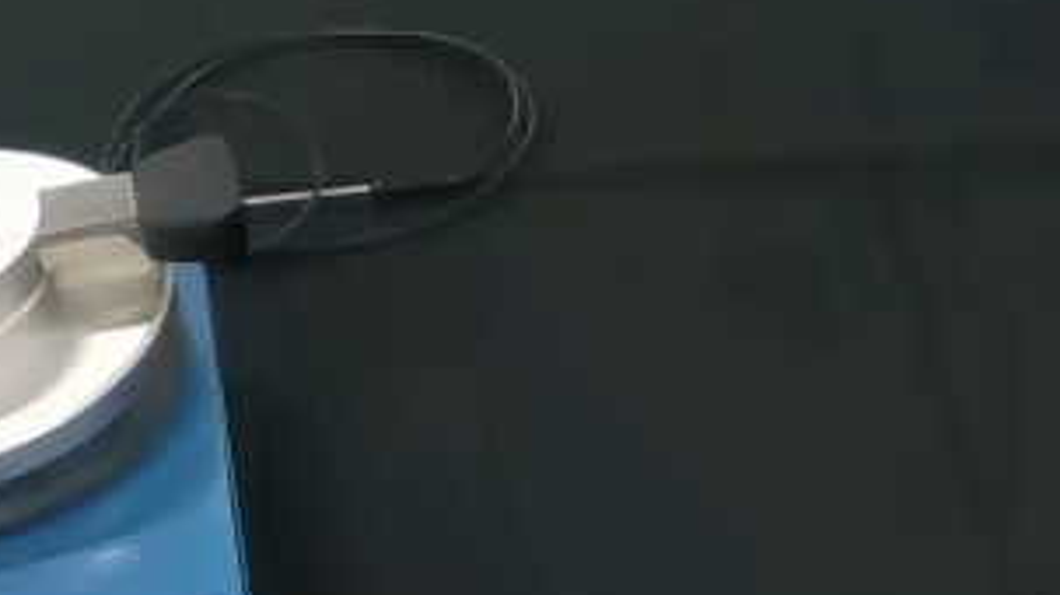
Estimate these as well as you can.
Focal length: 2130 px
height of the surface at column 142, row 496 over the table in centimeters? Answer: It's 5.6 cm up.
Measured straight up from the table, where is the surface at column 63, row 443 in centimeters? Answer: Its height is 7.5 cm.
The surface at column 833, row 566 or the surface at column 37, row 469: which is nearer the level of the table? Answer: It's the surface at column 833, row 566.
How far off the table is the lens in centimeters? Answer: It's 49.3 cm up.
